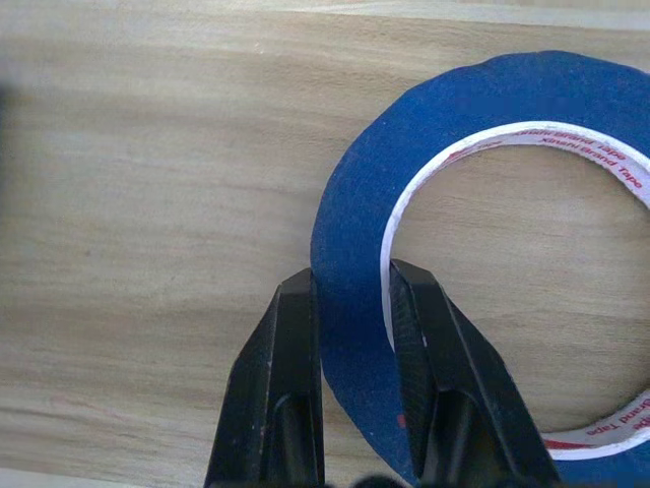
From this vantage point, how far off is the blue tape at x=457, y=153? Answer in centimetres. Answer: about 10.5 cm
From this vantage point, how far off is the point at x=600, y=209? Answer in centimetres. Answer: about 11.5 cm
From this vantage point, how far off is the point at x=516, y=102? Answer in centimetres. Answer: about 10.6 cm
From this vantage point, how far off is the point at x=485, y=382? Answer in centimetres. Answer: about 6.4 cm
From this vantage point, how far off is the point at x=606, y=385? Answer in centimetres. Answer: about 11.1 cm
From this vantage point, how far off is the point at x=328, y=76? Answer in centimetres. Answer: about 12.5 cm
